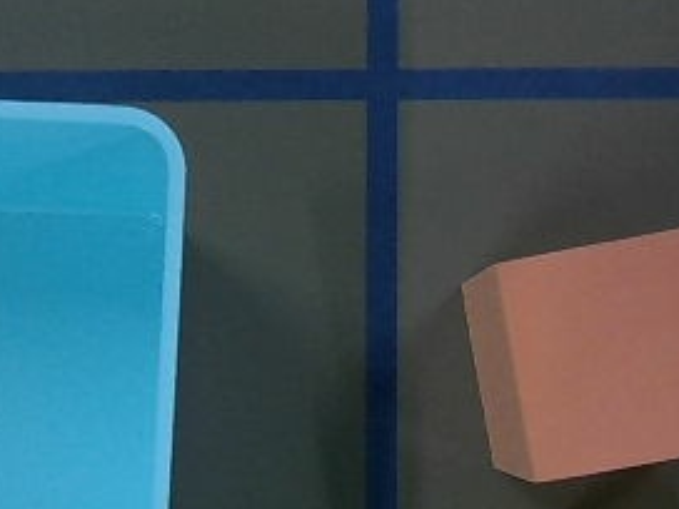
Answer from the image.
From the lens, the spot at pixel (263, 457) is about 37.1 cm away.
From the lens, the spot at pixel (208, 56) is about 38.3 cm away.
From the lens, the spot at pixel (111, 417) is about 36.8 cm away.
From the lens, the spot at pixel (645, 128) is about 38.9 cm away.
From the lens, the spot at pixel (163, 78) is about 38.2 cm away.
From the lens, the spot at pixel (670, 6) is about 39.4 cm away.
